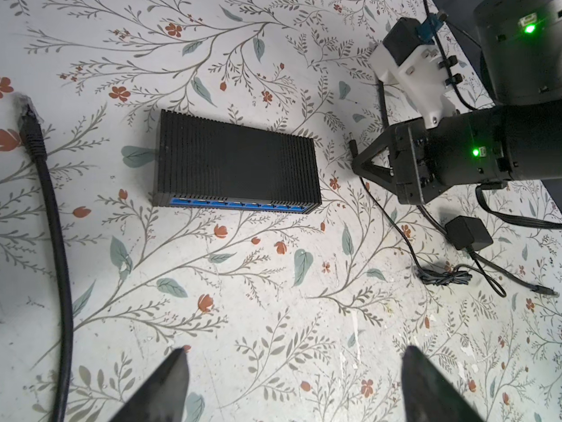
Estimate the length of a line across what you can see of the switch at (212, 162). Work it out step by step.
Physical size ≈ 14.0 cm
Edges: (156, 157), (318, 172)
Apparent size = sqrt((318 - 156)^2 + (172 - 157)^2) = 163 px
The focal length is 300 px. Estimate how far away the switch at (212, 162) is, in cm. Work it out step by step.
Depth = focal length * physical size / apparent size = 300 * 14.0 / 163 = 25.8 cm
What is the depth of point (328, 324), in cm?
27.0
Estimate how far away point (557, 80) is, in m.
0.18
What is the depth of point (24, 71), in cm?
22.2
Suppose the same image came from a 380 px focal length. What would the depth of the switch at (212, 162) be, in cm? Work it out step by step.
Depth = focal length * physical size / apparent size = 380 * 14.0 / 163 = 32.6 cm
